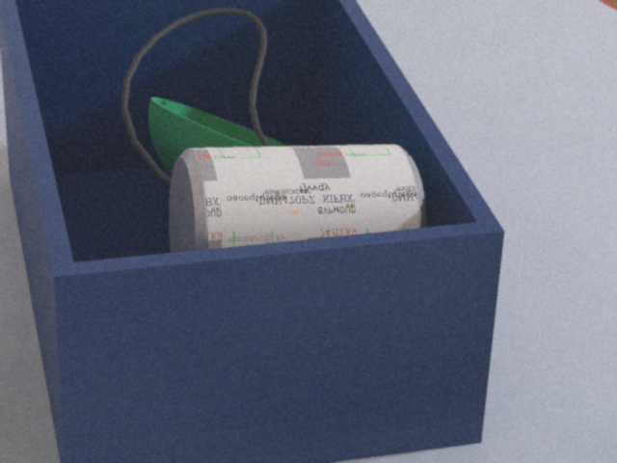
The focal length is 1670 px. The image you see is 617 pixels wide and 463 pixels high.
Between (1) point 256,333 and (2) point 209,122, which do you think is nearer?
(1) point 256,333

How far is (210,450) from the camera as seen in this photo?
30.33 inches

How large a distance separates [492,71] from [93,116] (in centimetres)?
30.6

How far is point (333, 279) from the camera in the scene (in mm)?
736

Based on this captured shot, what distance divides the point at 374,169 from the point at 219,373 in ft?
0.40

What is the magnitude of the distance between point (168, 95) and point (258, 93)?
55 mm

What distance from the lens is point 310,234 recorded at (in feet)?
2.51

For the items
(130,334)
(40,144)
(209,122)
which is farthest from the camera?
(209,122)

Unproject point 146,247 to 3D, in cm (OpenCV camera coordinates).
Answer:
(-9.2, 0.9, 94.3)

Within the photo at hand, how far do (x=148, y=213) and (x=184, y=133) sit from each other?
0.12 metres

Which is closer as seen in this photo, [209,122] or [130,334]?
[130,334]

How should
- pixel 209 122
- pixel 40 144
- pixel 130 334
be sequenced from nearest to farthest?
1. pixel 130 334
2. pixel 40 144
3. pixel 209 122

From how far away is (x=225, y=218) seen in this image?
29.66 inches

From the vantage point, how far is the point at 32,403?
823 mm

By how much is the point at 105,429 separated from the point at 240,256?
104 millimetres

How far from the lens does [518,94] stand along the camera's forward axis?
3.706ft

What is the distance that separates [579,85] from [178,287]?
1.653ft

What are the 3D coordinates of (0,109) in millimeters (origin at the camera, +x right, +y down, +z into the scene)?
(-200, -79, 1086)

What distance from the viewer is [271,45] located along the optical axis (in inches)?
39.26

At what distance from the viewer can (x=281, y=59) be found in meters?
1.00

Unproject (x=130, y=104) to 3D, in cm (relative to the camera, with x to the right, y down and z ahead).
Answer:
(-10.6, -7.5, 99.5)

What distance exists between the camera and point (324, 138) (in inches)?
40.36
